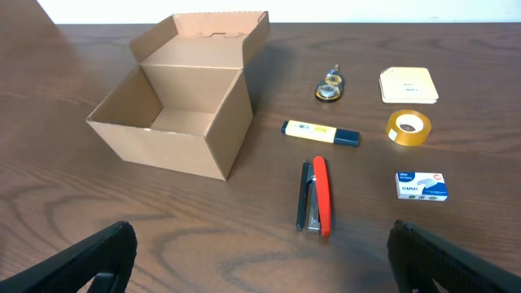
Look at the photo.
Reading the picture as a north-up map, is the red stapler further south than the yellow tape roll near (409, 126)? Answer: yes
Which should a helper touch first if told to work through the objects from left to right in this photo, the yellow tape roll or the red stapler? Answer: the red stapler
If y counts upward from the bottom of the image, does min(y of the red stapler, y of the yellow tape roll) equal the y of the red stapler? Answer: yes
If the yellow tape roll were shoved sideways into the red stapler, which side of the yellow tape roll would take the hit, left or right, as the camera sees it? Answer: left
